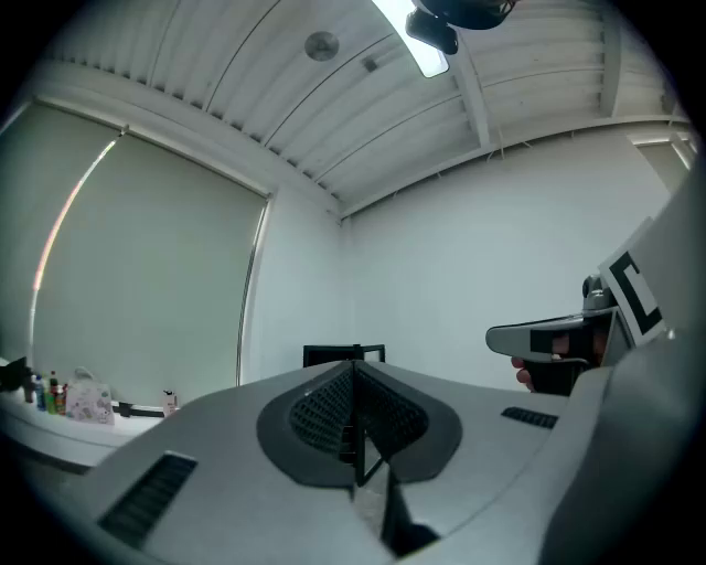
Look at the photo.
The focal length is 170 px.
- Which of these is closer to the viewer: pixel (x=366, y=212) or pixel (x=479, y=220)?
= pixel (x=479, y=220)
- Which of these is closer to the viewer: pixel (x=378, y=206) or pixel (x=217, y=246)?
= pixel (x=217, y=246)
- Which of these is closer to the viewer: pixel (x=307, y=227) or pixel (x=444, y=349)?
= pixel (x=444, y=349)
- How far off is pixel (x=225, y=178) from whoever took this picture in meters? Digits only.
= 1.26
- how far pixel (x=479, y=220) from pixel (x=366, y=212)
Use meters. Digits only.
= 1.39
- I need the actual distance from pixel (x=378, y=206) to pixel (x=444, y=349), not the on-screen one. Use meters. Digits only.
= 1.82
